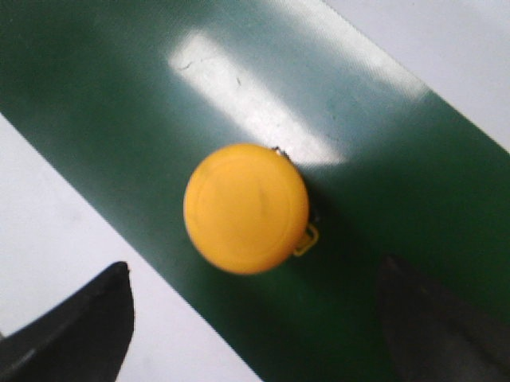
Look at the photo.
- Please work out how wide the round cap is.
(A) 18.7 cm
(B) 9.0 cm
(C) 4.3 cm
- C
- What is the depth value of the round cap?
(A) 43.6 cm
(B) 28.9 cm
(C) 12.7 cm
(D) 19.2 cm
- C
